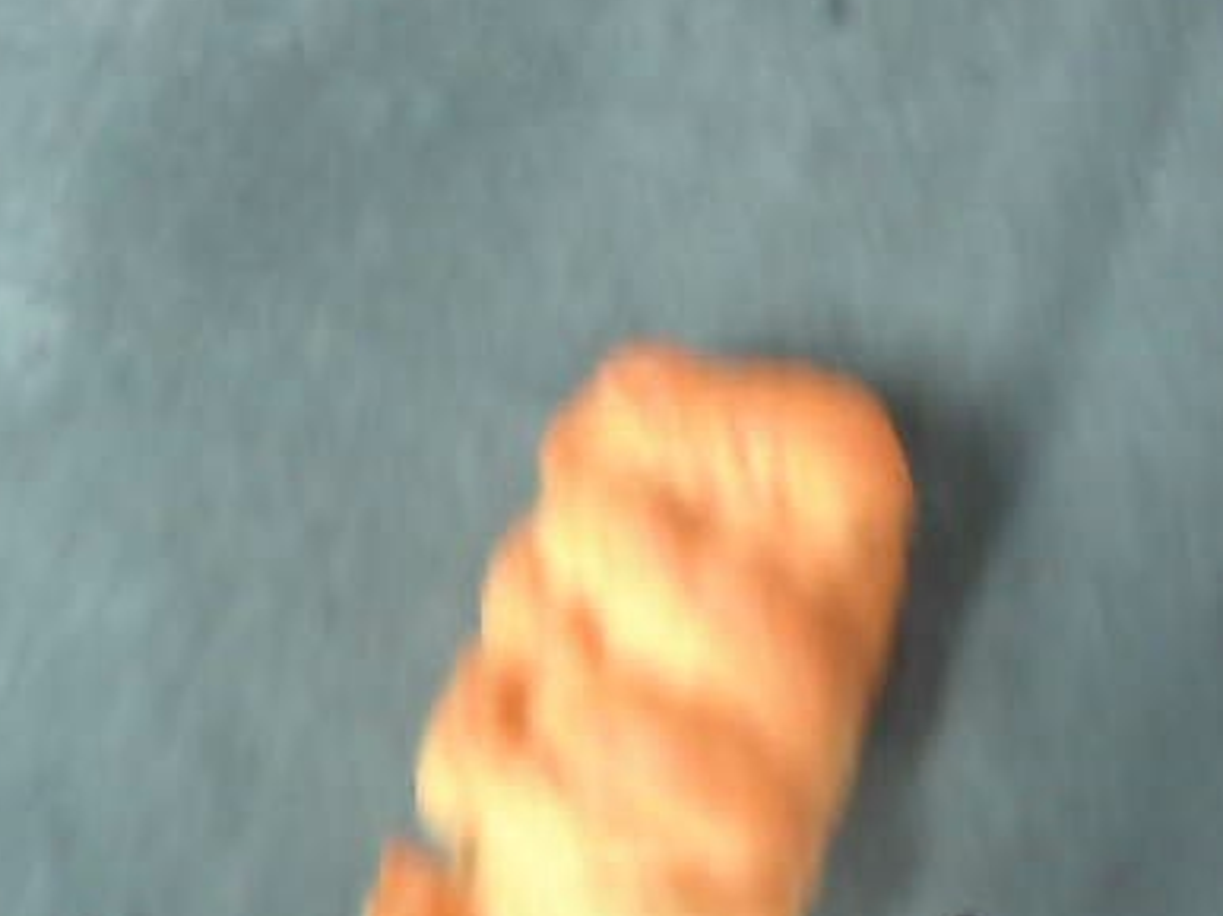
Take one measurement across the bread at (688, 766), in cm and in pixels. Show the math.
Actual span ≈ 5.6 cm
Edges: (447, 685), (837, 817)
Span in the image = √((837 − 447)² + (817 − 685)²) = 412 px
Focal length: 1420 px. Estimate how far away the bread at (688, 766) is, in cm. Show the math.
Depth = focal length × actual span / span in the image = 1420 × 5.6 / 412 = 19.3 cm
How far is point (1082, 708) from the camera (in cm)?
20.6
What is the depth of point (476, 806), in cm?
18.9
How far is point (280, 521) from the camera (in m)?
0.258
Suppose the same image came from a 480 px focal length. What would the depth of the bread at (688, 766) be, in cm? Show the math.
Depth = focal length × actual span / span in the image = 480 × 5.6 / 412 = 6.5 cm
